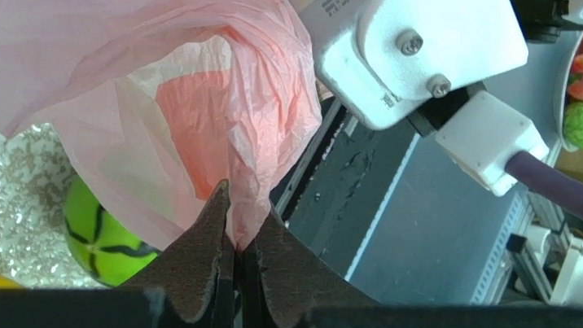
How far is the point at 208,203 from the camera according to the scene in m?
0.125

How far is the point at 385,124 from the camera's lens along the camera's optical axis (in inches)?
5.38

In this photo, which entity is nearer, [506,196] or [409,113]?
[409,113]

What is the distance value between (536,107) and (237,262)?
0.844m

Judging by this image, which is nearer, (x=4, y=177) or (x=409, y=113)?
(x=409, y=113)

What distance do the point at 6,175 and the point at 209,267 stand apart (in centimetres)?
22.9

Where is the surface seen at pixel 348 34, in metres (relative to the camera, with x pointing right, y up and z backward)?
(0.013, 0.030, -0.123)

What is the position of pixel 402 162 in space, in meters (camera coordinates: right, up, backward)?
(0.118, 0.003, -0.586)

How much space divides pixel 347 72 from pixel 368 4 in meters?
0.016

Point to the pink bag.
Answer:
(81, 13)

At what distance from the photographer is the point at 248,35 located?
117mm

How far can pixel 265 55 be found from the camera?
4.62 inches

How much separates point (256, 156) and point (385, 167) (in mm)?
457

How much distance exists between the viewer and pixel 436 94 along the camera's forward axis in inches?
5.17

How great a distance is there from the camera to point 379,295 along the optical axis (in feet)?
2.012

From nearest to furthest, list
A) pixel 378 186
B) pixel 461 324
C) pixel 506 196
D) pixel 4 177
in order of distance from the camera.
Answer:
1. pixel 461 324
2. pixel 4 177
3. pixel 378 186
4. pixel 506 196

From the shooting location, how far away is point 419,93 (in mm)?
132

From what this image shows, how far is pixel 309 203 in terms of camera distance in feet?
1.590
